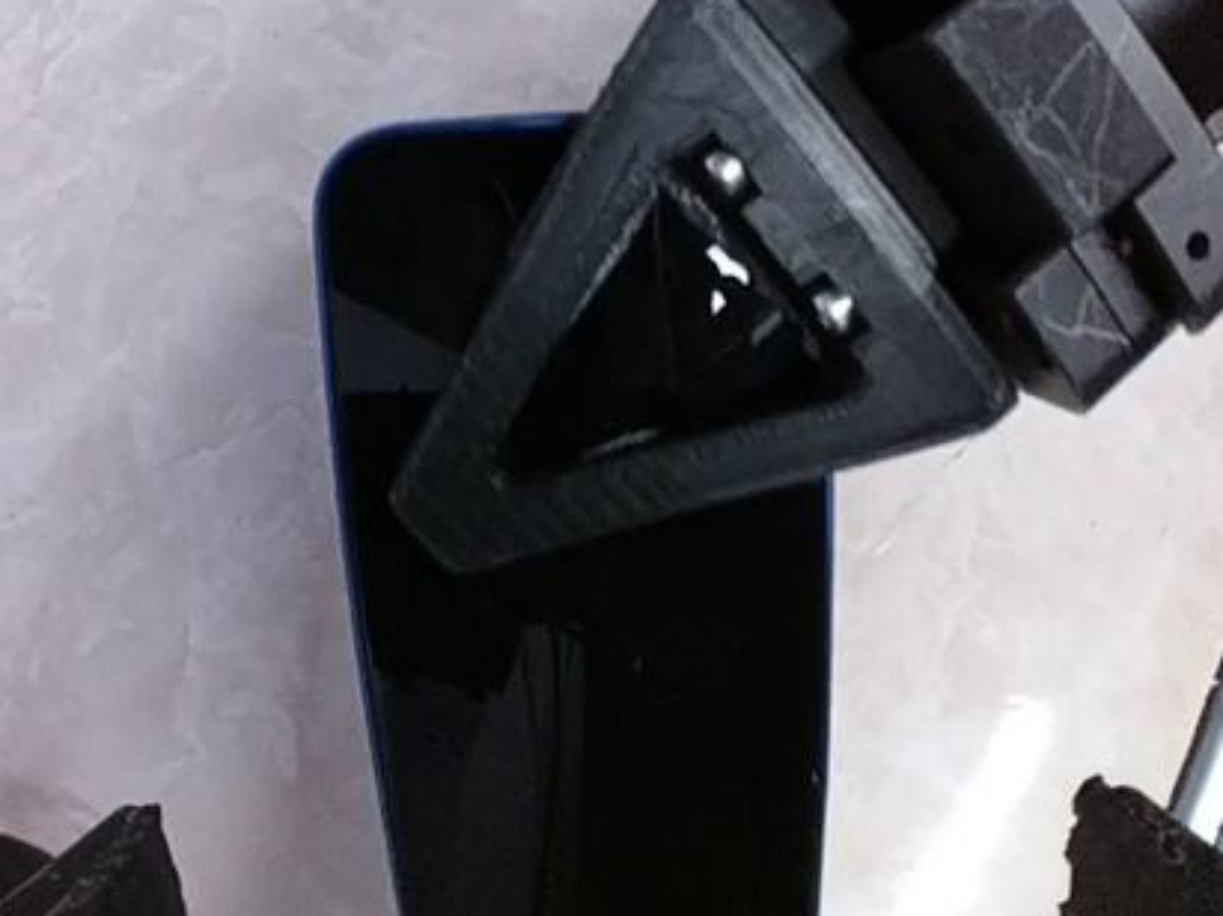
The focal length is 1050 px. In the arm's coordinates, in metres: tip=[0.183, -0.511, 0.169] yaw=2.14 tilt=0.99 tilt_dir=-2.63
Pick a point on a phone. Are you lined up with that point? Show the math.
Phone: pixel (599, 718)
Going straight down, the gripper lands at: (593, 886)
Offset right in the picture ≈ 0.000 m
Offset up in the picture ≈ 0.025 m
Picture right, in the arm's axes = (cos(yaw), sin(yaw)) = (cos(2.14), sin(2.14)) = (-0.539, 0.842)
Picture up, in the arm's axes = (-sin(yaw), cos(yaw)) = (-0.842, -0.539)
Move = offset right · picture right + offset up · picture up = 0.000 · (-0.539, 0.842) + 0.025 · (-0.842, -0.539) = (-0.021, -0.013) m
New position = tip + move = (0.183, -0.511) + (-0.021, -0.013) = (0.162, -0.524) m
Length of the move = √((-0.021)² + (-0.013)²) = 0.025 m
Lined up (within 0.02 m)? 0.025 ≥ 0.02, so no
